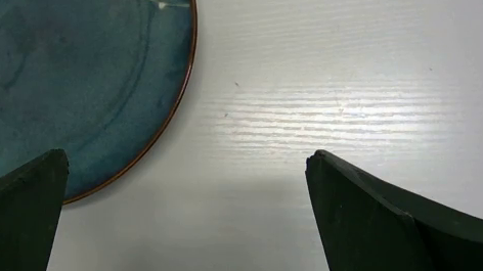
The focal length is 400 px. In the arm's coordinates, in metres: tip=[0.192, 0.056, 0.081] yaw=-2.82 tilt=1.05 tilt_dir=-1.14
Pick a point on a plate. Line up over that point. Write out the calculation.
Plate: at (40, 25)
Spot straight below the gripper: (217, 164)
Offset right in the image ≈ -0.118 m
Offset up in the image ≈ 0.093 m
Image right, in the arm's axes = (cos(yaw), sin(yaw)) = (cos(-2.82), sin(-2.82)) = (-0.949, -0.316)
Image up, in the arm's axes = (-sin(yaw), cos(yaw)) = (0.316, -0.949)
Move = offset right · image right + offset up · image up = -0.118 · (-0.949, -0.316) + 0.093 · (0.316, -0.949) = (0.141, -0.051) m
Target = tip + move = (0.192, 0.056) + (0.141, -0.051) = (0.333, 0.005) m
Distance to move = √(0.141² + (-0.051)²) = 0.150 m
Already lined up (within 0.02 m)? 0.150 ≥ 0.02, so no
